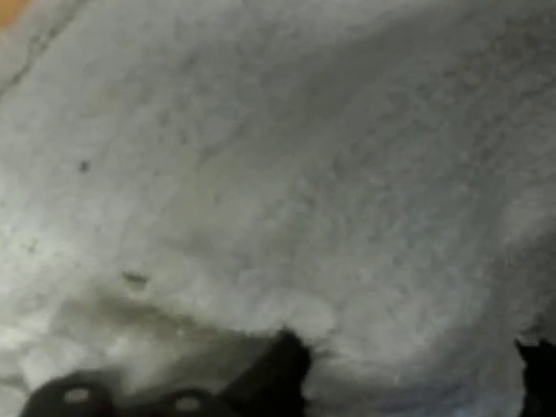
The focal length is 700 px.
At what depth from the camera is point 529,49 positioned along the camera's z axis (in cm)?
13.5

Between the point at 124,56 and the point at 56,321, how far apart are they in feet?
0.19

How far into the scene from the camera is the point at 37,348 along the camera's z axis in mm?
149

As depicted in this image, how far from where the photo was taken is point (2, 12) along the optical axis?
140mm

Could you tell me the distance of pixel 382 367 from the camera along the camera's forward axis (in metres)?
0.14

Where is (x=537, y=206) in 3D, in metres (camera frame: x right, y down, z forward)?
(0.053, 0.000, 0.143)

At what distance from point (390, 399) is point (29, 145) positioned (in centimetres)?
8.9

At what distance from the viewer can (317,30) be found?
133 millimetres

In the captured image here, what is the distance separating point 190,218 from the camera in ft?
0.47

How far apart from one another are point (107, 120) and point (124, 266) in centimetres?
3.0

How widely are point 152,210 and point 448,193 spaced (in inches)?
2.35

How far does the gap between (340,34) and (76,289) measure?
0.07 m

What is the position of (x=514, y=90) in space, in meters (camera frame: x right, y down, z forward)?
(0.046, -0.023, 0.140)

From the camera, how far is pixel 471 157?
0.467 ft

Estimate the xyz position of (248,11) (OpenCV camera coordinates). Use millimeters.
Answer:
(-5, -37, 133)

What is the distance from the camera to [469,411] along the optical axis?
0.15 meters

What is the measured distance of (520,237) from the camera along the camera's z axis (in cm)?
14.4
